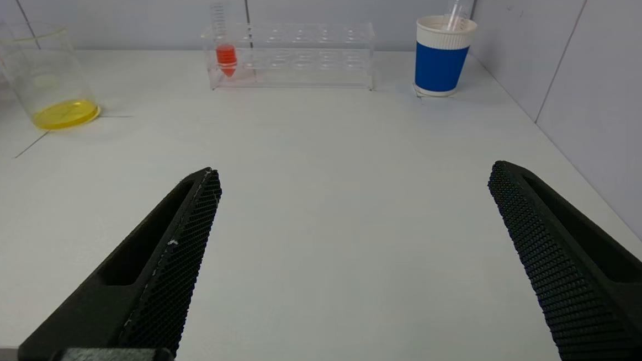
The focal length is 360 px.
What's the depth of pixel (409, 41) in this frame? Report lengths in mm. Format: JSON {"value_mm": 666}
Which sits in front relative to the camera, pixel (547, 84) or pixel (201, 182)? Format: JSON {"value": "pixel (201, 182)"}
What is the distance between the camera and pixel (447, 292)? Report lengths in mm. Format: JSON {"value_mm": 250}
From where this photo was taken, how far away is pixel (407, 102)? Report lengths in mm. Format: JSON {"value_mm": 490}
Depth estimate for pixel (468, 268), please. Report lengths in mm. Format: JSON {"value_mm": 267}
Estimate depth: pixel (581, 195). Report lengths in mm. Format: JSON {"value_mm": 335}
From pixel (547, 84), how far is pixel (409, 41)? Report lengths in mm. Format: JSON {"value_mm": 301}
